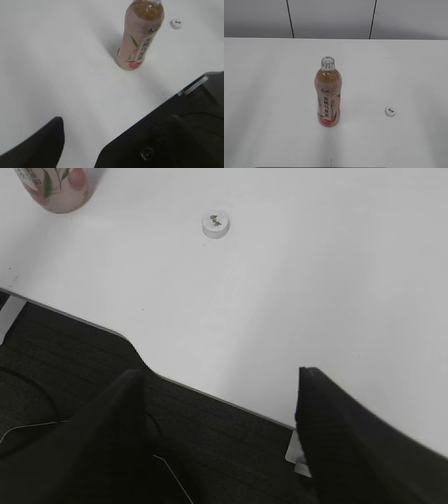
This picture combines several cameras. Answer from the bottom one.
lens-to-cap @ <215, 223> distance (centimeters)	37.3
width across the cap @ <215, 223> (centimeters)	3.0
